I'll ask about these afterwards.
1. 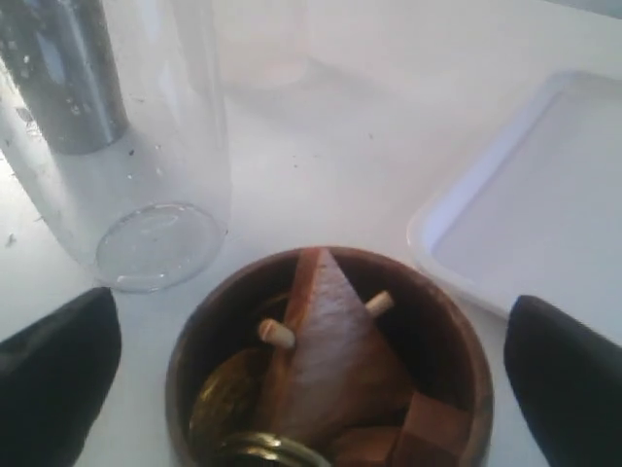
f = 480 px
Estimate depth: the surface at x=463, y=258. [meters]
0.206
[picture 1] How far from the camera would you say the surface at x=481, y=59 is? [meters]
0.361
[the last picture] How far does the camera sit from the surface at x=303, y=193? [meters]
0.250
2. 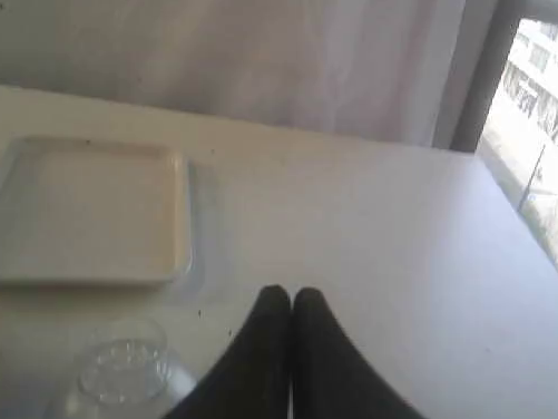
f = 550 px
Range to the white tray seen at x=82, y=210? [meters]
0.504
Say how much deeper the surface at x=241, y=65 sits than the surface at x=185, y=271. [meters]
0.307
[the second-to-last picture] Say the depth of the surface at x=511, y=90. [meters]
0.320
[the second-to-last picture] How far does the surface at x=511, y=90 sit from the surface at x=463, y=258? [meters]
0.166
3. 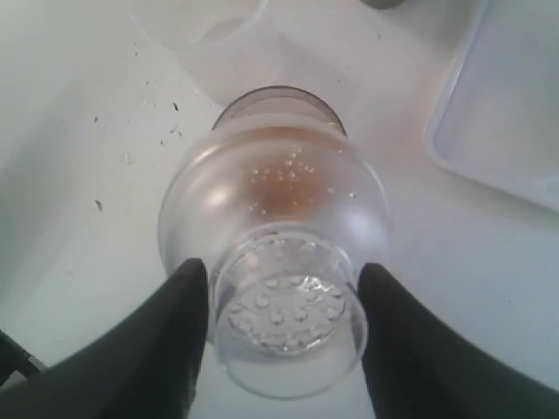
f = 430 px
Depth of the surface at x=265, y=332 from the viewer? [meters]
0.121
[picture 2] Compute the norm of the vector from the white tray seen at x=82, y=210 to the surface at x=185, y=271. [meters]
0.132
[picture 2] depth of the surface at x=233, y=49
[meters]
0.738
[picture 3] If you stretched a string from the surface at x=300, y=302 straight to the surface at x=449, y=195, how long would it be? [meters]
0.296
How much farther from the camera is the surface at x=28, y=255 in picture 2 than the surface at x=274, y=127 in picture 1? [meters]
0.133
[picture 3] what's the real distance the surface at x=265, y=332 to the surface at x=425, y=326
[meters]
0.050
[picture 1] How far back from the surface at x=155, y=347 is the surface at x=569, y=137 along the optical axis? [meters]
0.089
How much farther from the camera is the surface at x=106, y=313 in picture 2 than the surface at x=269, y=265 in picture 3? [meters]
0.272
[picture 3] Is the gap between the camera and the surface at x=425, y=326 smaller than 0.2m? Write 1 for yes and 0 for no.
1
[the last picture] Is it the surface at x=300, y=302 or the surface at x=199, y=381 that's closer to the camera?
surface at x=300, y=302
